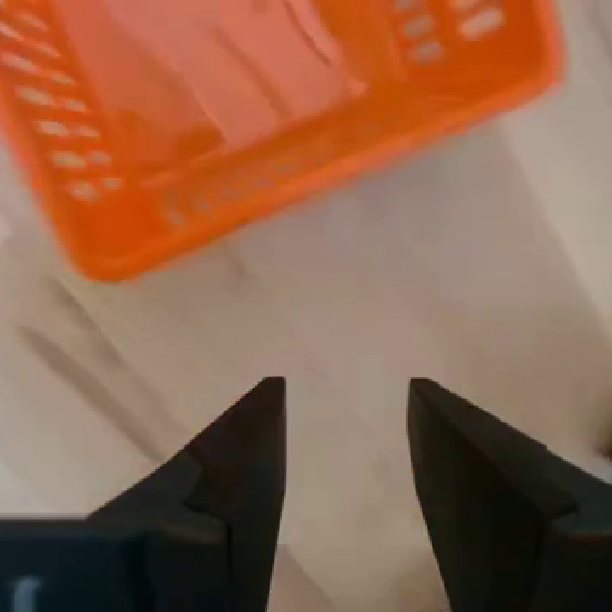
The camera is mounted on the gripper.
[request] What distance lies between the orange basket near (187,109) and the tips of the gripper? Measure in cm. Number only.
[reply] 10.2
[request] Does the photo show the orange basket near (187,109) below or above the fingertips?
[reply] above
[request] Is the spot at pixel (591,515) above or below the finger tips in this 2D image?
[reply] below
